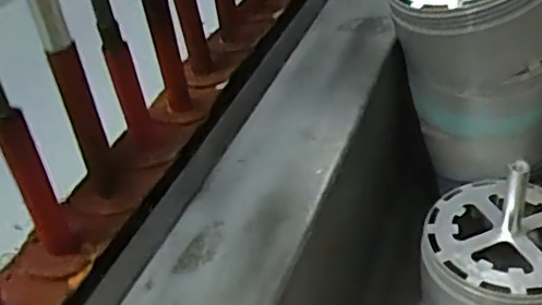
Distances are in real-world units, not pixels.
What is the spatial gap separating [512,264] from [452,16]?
19.0 cm

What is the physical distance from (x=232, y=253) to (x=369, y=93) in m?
0.190

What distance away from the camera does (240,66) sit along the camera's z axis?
1.676ft

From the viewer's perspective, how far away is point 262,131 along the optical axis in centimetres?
45.2

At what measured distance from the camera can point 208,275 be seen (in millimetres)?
356

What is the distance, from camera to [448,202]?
1.737 ft

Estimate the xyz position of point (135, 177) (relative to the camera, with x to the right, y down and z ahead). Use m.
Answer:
(-0.086, 0.016, 0.405)

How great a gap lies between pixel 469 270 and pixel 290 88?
0.643ft

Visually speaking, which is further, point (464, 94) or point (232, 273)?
point (464, 94)

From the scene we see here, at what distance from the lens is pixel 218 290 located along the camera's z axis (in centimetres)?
34.3

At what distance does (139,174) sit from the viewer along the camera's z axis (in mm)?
407

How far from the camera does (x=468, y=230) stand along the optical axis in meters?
0.504

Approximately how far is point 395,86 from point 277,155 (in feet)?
0.520

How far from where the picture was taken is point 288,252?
1.183ft

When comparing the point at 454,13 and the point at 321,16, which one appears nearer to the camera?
the point at 454,13

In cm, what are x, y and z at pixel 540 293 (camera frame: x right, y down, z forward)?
(19.4, 10.2, 44.3)

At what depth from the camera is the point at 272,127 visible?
45.1 centimetres

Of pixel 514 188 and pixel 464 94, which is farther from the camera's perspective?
pixel 464 94

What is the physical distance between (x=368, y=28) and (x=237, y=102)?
167 millimetres

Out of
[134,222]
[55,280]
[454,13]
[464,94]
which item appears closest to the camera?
[55,280]

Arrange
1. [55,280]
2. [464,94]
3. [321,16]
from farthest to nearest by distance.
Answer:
[321,16] > [464,94] > [55,280]

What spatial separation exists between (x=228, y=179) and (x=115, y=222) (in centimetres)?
8.9

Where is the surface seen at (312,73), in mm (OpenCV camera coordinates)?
(34, -65, 520)
